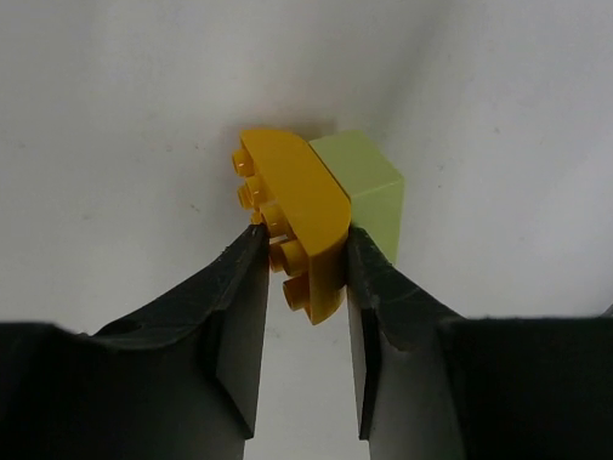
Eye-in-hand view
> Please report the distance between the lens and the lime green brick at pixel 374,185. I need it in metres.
0.143 metres
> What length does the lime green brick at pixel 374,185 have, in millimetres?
40 millimetres
